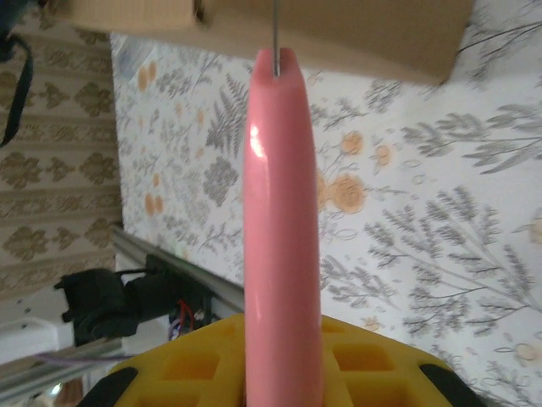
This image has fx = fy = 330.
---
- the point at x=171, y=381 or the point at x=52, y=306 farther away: the point at x=52, y=306
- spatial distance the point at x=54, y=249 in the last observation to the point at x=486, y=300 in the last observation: 29.3 inches
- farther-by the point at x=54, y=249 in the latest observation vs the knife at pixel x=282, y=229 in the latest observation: 24.2 inches
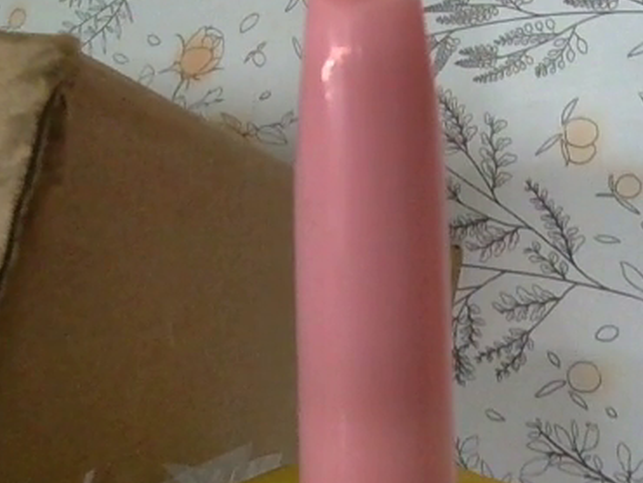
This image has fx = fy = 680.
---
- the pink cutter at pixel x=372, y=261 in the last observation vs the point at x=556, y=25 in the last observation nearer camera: the pink cutter at pixel x=372, y=261 in the last observation
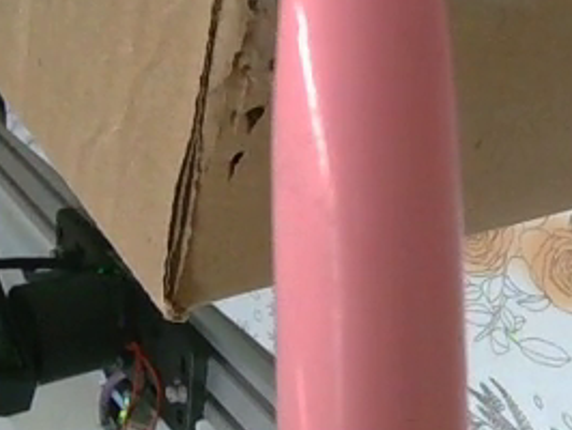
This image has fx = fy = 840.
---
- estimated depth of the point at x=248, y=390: 17.3 inches
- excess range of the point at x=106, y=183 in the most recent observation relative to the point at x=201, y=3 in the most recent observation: 1.1 inches
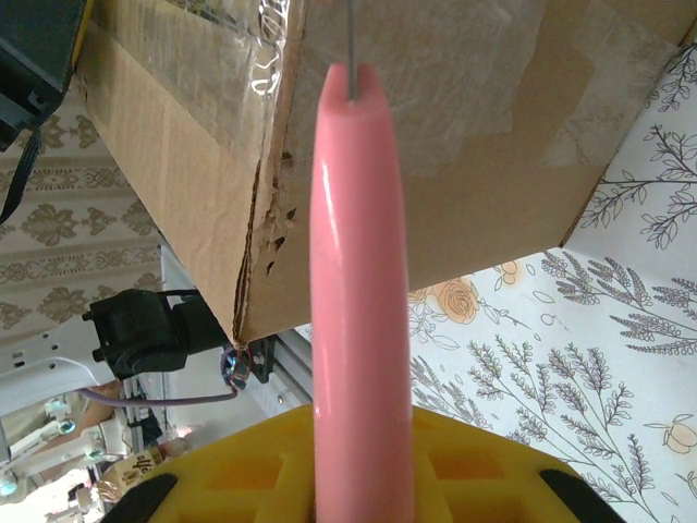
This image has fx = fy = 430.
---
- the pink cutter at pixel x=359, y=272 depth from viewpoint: 2.0 inches
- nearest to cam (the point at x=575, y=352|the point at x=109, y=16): the point at x=109, y=16
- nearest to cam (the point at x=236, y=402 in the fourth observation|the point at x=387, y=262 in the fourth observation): the point at x=387, y=262 in the fourth observation
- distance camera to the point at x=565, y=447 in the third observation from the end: 7.4 inches
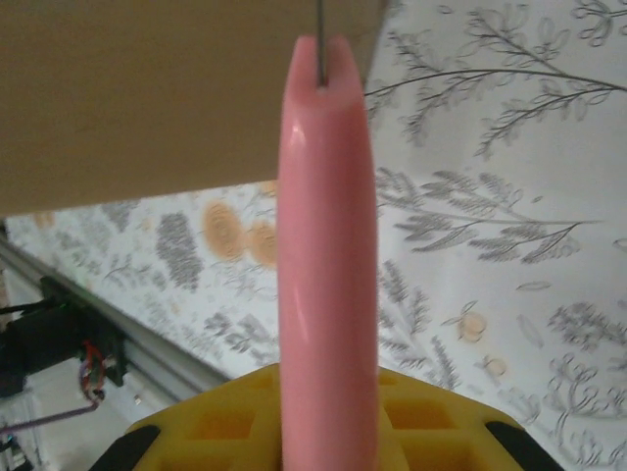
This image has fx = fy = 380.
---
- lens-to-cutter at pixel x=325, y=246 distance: 1.9 inches
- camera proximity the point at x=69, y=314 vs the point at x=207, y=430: the point at x=207, y=430
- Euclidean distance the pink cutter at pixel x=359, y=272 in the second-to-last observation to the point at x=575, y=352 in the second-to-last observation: 7.6 inches
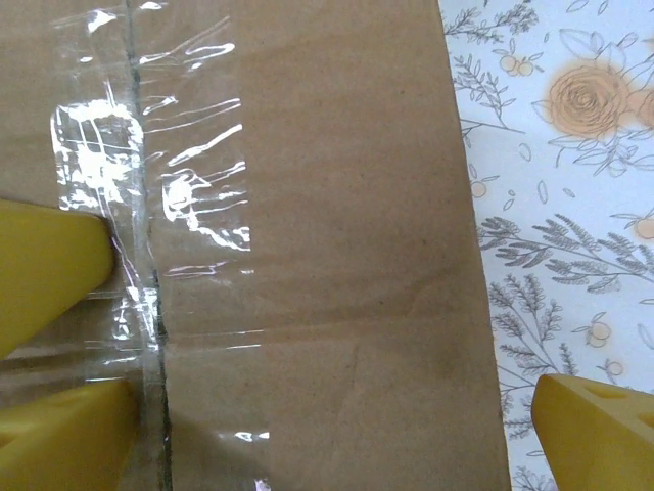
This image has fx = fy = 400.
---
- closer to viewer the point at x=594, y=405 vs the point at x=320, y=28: the point at x=594, y=405
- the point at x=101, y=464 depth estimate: 3.2 inches
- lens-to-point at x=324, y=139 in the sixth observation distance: 3.7 inches
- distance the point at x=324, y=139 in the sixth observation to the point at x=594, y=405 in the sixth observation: 3.0 inches
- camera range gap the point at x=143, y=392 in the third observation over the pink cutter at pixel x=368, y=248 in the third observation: 18.6 inches
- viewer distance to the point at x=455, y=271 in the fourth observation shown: 6.2 inches
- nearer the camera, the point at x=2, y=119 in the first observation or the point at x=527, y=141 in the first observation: the point at x=527, y=141 in the first observation
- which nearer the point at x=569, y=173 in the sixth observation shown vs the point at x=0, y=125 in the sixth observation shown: the point at x=0, y=125 in the sixth observation shown
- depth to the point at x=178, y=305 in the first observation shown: 18.8 inches
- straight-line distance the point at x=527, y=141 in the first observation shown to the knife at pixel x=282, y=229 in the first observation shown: 7.0 inches
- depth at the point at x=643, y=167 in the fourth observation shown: 6.7 inches
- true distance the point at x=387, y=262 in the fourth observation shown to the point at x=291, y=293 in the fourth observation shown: 2.3 inches
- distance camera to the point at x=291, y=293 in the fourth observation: 4.1 inches
